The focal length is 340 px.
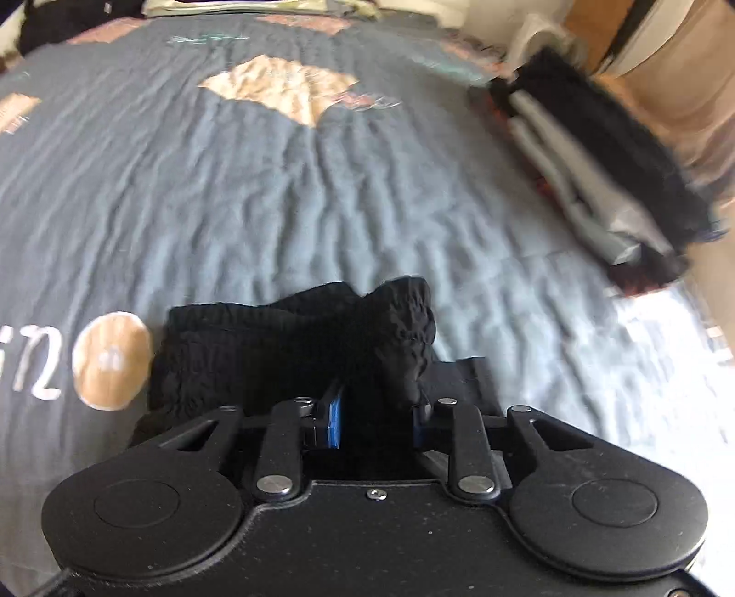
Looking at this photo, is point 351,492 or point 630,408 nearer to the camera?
point 351,492

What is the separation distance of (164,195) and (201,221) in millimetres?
49

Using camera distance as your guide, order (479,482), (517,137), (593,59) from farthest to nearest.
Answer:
(593,59)
(517,137)
(479,482)

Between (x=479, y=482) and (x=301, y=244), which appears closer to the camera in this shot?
(x=479, y=482)

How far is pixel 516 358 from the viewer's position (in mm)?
228

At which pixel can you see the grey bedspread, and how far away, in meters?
(276, 193), 0.263 meters

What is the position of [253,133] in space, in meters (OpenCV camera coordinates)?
(-0.123, -0.172, 0.305)

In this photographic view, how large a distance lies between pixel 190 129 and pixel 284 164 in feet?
0.395

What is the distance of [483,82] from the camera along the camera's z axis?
2.206 feet

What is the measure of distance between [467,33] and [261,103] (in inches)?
53.92

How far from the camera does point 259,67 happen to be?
16.30 inches

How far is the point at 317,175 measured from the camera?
28.7 cm

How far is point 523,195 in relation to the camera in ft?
1.207

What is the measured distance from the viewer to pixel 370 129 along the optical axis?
359 mm

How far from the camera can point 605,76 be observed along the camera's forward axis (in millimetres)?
883

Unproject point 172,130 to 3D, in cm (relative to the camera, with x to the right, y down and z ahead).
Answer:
(-21.0, -17.8, 27.9)

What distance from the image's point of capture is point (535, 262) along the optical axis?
297 millimetres

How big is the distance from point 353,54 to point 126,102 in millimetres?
433
